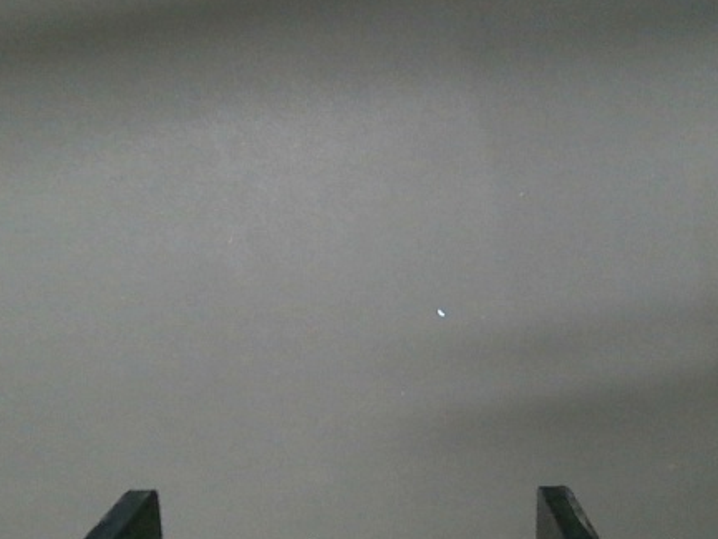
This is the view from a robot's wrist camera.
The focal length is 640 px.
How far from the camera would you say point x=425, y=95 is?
~51.2 cm

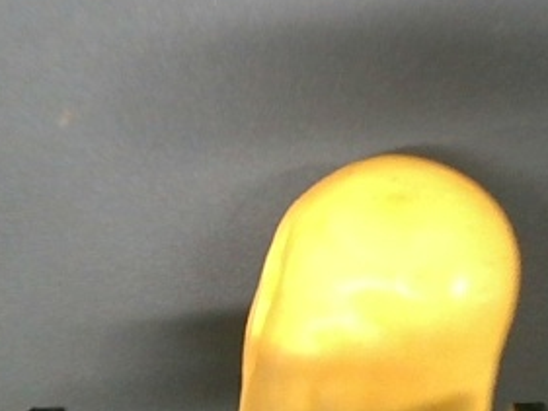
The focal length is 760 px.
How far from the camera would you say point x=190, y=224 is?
~19.9 cm

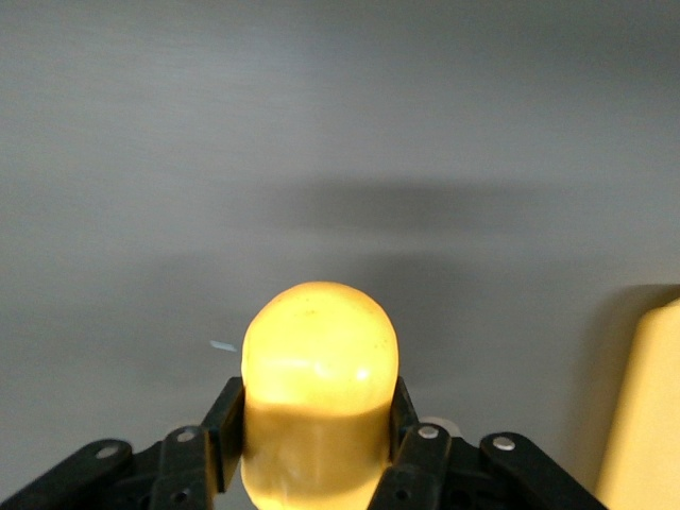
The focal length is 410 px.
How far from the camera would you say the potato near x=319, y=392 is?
~13.2 cm

